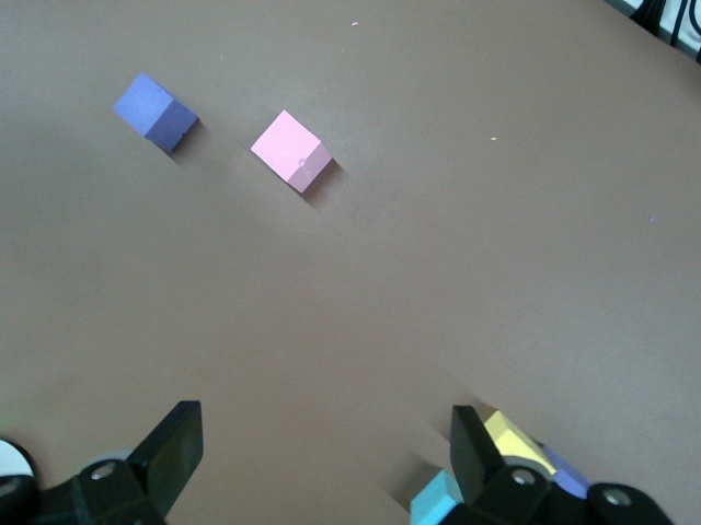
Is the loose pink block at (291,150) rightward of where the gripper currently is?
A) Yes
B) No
B) No
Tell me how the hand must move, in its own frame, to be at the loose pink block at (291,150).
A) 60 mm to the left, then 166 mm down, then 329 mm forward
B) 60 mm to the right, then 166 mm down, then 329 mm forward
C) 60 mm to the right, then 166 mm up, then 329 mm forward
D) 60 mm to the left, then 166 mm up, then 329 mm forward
D) 60 mm to the left, then 166 mm up, then 329 mm forward
